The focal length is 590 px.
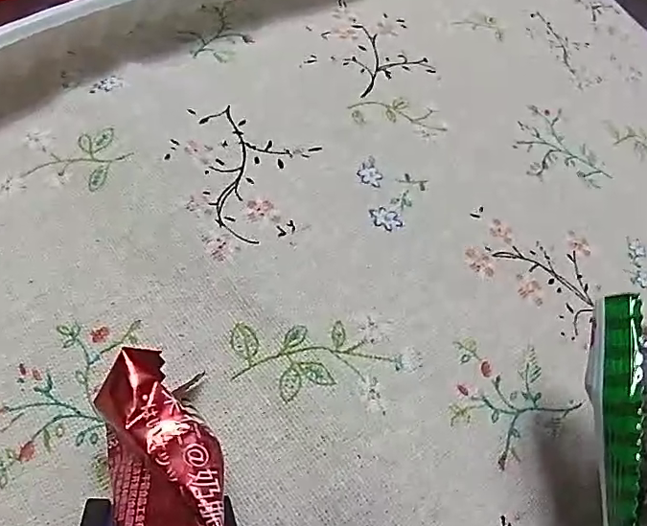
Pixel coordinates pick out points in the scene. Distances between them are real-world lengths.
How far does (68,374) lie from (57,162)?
6.6 centimetres

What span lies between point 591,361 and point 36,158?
15.2cm

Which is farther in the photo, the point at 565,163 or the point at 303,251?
the point at 565,163

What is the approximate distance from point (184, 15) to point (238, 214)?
9.8 cm

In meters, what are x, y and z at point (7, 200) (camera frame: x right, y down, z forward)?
(-0.085, -0.020, 0.146)

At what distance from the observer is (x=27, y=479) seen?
4.28 inches

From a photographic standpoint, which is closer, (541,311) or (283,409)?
(283,409)

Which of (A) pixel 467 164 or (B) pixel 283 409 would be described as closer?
(B) pixel 283 409

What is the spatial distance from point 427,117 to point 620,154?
91 mm

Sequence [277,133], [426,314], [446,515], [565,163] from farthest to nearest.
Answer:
[565,163]
[277,133]
[426,314]
[446,515]

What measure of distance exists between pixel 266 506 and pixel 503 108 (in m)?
0.169

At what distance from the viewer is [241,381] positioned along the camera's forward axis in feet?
0.435

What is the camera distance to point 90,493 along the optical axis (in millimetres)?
111

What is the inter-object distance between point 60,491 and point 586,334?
0.488ft

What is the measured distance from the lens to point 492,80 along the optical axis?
0.225m

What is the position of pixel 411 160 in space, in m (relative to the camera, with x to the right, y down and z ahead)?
(0.029, -0.033, 0.186)

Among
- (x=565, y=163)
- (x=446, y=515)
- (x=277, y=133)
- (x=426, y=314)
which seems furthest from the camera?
(x=565, y=163)

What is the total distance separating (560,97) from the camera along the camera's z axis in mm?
233

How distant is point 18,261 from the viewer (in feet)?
0.449

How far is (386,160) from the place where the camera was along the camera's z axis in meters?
0.184

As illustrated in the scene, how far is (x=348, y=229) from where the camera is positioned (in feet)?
0.541

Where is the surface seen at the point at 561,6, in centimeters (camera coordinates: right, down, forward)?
(14.0, -14.4, 29.1)

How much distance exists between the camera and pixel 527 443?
14.2 cm
